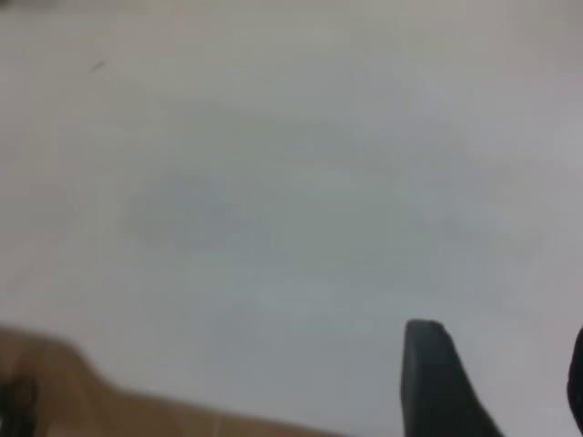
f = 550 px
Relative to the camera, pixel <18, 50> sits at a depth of 54 centimetres.
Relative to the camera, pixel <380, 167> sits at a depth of 49 centimetres.
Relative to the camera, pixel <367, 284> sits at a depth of 44 centimetres.
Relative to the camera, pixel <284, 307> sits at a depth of 43 centimetres.
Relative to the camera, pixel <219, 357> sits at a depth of 42 centimetres.
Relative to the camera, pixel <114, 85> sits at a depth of 53 centimetres.
